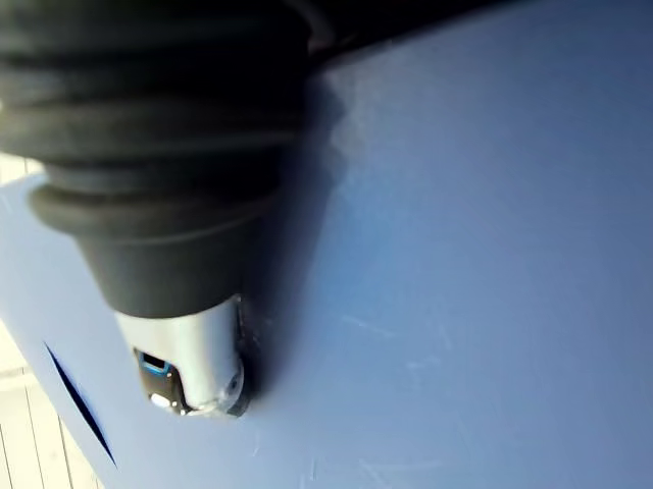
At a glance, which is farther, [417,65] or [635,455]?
[635,455]

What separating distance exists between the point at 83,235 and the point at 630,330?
0.519ft

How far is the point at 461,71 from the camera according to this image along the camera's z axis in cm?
7.7

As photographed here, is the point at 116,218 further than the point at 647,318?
No

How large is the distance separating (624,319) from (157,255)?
0.457ft

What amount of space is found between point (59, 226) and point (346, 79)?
0.075m

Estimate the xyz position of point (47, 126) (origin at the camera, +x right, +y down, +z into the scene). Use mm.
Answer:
(-56, -27, 63)

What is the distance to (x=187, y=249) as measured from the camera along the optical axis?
3.13 inches

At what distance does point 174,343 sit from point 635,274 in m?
0.141

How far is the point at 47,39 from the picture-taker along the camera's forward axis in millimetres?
51

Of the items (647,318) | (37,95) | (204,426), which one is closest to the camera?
(37,95)

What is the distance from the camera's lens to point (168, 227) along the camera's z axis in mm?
68

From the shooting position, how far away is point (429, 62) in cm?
7.3

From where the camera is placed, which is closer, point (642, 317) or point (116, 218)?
point (116, 218)

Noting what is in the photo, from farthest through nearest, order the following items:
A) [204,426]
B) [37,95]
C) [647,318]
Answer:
[204,426], [647,318], [37,95]

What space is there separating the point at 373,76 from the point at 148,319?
0.084m

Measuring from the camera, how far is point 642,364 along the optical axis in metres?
0.074

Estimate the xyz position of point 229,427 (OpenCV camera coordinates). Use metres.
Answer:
(-0.048, 0.092, 0.166)

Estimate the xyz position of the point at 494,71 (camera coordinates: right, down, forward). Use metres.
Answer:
(0.043, -0.045, 0.074)

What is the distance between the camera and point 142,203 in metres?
0.065

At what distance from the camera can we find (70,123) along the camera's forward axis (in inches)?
2.40

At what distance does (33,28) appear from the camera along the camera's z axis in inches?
2.00
